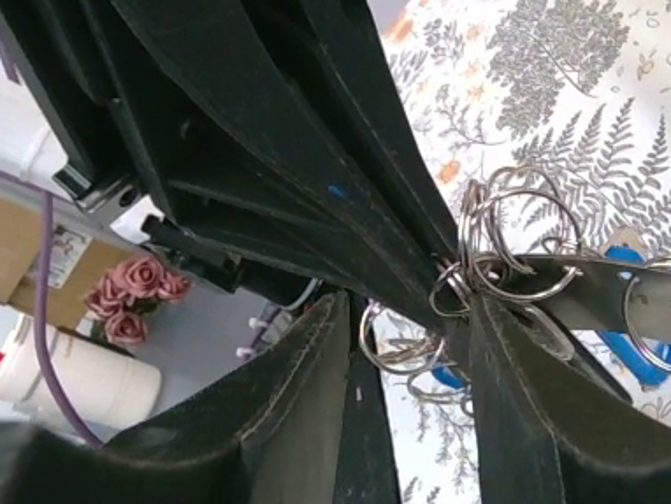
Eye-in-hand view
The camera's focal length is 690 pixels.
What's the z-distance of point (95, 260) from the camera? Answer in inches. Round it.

41

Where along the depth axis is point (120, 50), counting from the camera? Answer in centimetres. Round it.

13

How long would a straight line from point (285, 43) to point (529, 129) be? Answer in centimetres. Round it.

30

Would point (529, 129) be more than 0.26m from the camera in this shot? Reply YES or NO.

YES

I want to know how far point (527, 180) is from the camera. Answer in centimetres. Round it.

40

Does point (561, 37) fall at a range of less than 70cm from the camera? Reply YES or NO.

YES

